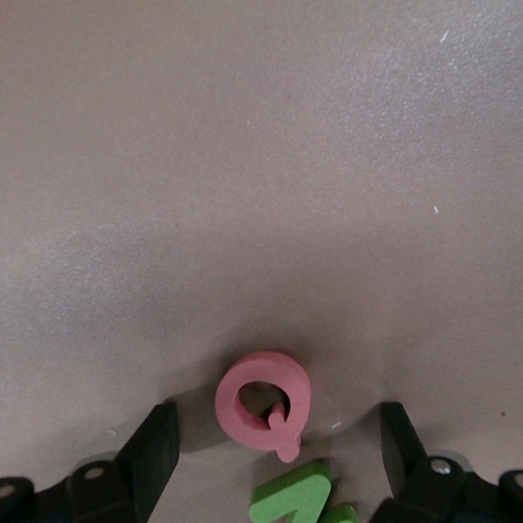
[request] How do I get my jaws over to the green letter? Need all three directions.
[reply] Right 0.007 meters / down 0.019 meters / back 0.020 meters
